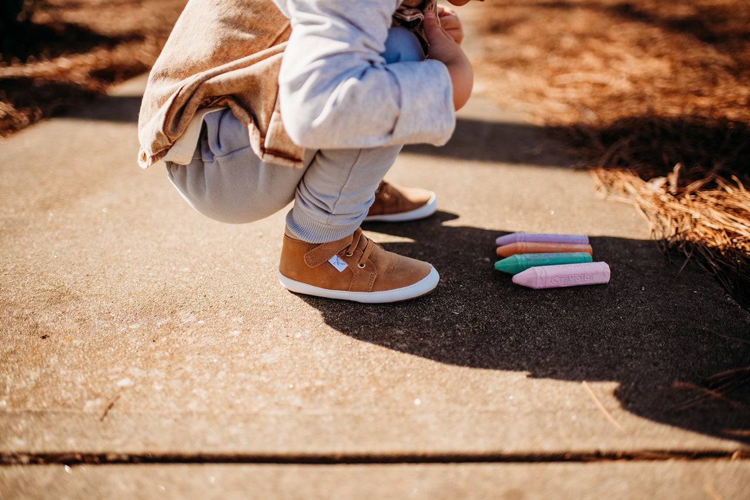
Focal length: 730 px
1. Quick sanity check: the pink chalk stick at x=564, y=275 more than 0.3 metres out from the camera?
Yep
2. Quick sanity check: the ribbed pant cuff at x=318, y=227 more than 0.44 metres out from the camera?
Yep
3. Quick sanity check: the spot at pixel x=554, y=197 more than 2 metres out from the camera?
Nope
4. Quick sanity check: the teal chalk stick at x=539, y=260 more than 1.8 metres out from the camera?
Nope
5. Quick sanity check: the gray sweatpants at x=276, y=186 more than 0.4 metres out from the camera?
Yep
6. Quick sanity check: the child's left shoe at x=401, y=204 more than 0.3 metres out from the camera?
Yep
